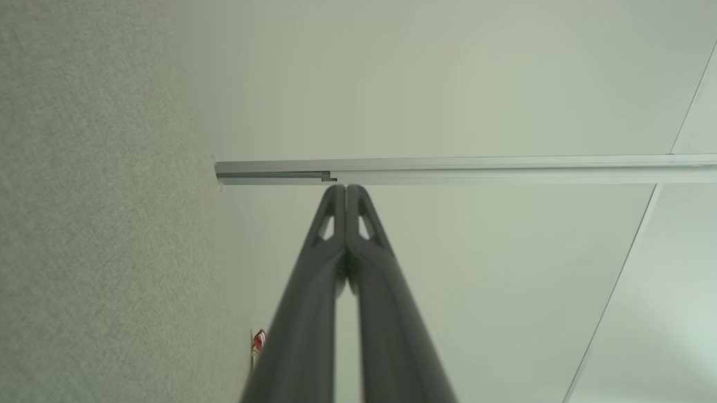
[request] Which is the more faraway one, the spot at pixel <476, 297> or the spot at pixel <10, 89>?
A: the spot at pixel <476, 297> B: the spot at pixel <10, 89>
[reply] A
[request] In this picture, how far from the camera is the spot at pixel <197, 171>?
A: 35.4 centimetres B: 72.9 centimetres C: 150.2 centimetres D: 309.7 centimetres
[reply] A
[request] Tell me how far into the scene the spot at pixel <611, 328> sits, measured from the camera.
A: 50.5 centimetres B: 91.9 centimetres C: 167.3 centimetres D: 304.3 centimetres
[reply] B
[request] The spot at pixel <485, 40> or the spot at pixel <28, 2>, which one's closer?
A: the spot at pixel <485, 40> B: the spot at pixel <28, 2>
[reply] B
